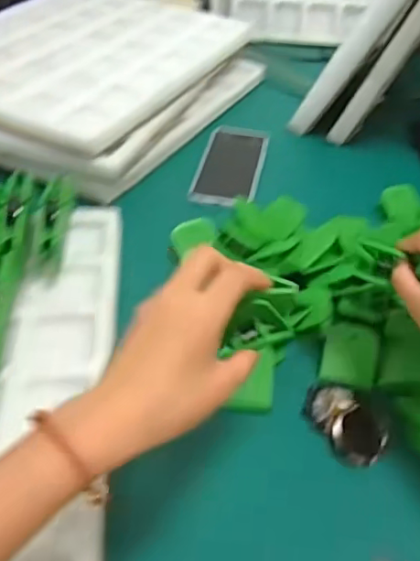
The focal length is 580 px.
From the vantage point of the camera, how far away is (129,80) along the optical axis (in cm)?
76.9

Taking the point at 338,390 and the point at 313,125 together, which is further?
the point at 313,125

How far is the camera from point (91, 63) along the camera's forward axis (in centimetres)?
77.8

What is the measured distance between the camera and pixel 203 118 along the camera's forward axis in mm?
841

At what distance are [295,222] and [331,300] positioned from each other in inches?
5.47

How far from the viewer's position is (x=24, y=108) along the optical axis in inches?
27.47

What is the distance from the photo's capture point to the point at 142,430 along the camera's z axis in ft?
1.015

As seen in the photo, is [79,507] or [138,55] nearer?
[79,507]

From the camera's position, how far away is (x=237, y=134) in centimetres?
79.5

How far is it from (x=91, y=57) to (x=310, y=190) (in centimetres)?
35.8

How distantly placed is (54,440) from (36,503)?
2.8 centimetres

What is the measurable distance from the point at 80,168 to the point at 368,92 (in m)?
0.396

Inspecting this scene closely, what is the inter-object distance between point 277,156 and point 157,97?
194mm

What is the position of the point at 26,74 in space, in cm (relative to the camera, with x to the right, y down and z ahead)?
(-23.4, -26.5, 74.2)

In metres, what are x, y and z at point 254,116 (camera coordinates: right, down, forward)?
(0.069, -0.252, 0.867)

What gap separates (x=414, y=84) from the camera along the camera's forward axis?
3.156ft

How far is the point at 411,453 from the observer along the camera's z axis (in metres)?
0.481

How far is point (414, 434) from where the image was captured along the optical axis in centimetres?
49.0

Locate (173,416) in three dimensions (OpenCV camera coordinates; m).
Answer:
(-0.019, 0.072, 0.320)

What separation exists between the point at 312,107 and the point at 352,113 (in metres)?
0.066

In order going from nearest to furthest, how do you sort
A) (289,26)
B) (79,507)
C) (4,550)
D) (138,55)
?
(4,550) < (79,507) < (138,55) < (289,26)

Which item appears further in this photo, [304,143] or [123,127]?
[304,143]

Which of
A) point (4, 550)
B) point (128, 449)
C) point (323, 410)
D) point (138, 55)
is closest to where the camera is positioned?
point (4, 550)
